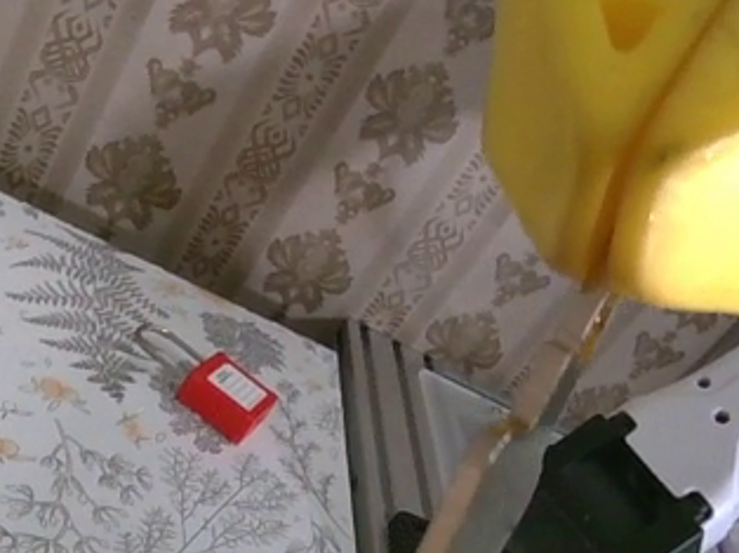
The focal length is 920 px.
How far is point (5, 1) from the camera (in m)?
0.56
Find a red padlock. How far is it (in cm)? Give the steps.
Position in the image: (222, 394)
Endpoints: (179, 401), (219, 352)
Size in the image = √((219 - 179)² + (401 - 352)²) = 63 px
Actual size ≈ 3.8 cm
Distance from the camera = focal length × actual size / size in the image = 920 × 3.8 / 63 = 55.5 cm
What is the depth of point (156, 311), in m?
0.57
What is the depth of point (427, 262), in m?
0.68
